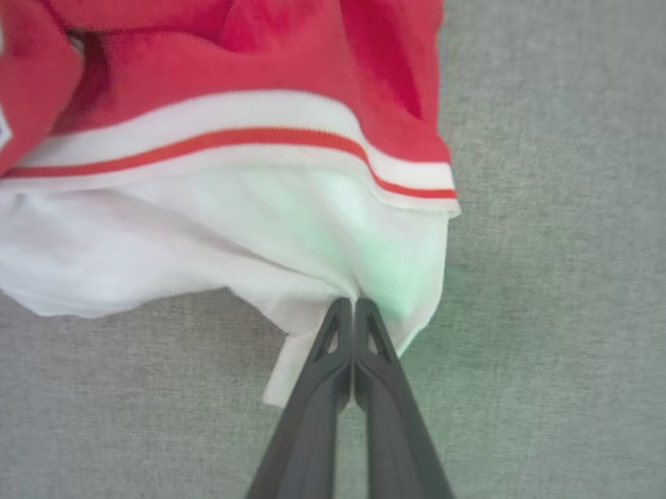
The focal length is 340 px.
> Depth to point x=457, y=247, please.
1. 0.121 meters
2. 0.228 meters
1. 0.121 meters
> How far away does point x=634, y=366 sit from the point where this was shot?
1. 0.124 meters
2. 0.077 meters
1. 0.124 meters
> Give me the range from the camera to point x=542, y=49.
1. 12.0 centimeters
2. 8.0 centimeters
1. 12.0 centimeters
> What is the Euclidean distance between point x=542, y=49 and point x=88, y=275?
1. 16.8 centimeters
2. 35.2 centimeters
1. 16.8 centimeters
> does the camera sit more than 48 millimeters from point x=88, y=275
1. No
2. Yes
2. Yes
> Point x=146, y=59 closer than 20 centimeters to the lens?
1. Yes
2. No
1. Yes
